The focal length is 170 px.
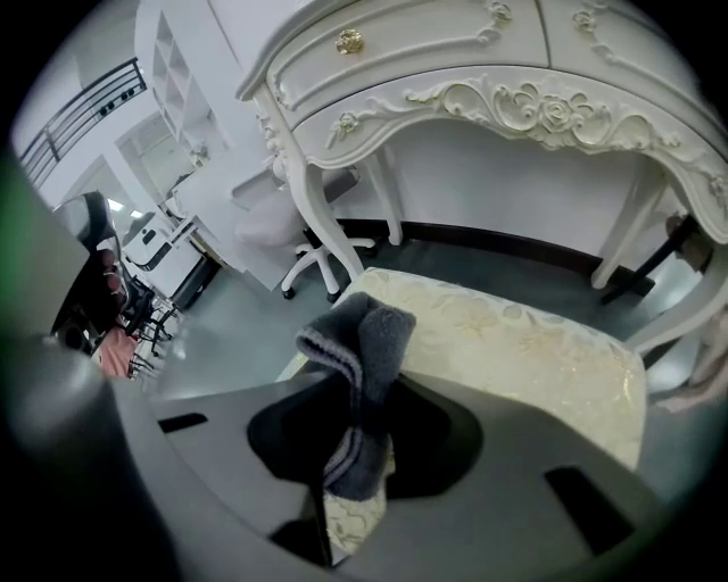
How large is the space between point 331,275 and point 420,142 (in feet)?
2.10

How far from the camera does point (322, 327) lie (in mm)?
90

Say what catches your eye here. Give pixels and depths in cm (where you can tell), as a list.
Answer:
- ornate white dressing table (489, 80)
- dark grey cloth (358, 341): 9.0 cm

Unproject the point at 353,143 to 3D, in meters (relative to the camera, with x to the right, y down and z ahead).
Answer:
(-0.022, -0.211, 0.209)

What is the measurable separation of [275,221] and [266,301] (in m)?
0.68

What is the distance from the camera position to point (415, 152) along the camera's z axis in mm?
527

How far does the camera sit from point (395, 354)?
8.5 centimetres

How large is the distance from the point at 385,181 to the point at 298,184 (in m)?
0.40

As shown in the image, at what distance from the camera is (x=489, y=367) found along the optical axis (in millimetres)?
97

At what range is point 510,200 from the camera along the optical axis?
1.542 feet

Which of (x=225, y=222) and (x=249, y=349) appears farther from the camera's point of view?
(x=249, y=349)

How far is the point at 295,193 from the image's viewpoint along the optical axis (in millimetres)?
370

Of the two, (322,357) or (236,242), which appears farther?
(236,242)

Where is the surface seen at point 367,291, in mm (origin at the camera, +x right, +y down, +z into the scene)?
(0, 5, 174)

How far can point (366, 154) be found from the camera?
218 millimetres

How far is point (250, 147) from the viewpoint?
62.4 cm

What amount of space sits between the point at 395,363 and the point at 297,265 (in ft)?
2.77

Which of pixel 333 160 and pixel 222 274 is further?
pixel 222 274
